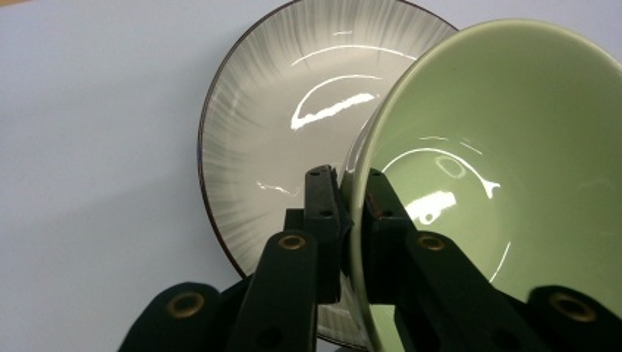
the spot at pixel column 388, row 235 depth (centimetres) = 7.3
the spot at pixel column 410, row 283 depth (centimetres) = 6.5
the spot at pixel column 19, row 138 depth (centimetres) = 14.6
